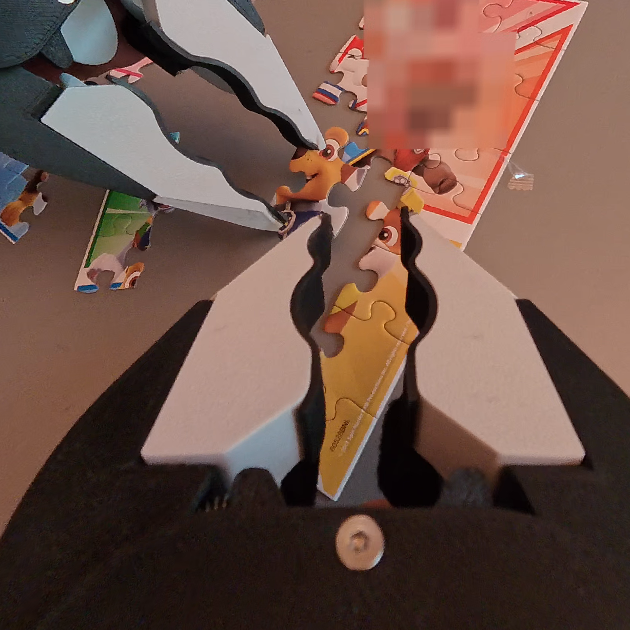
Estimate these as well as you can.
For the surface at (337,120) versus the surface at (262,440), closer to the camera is the surface at (262,440).
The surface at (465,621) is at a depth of 4.7 centimeters.
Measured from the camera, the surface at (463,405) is 7.1 centimeters away.
